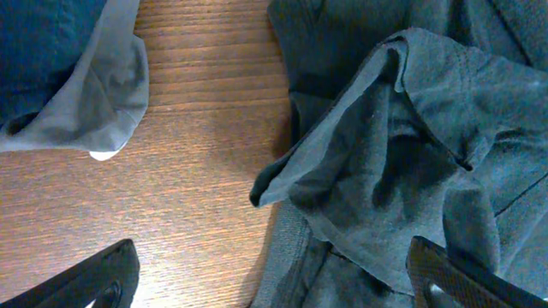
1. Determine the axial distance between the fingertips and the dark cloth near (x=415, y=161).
7.3 cm
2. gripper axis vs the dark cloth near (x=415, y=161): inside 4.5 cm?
no
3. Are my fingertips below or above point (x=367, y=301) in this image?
above
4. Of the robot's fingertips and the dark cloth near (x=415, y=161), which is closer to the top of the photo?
the dark cloth near (x=415, y=161)
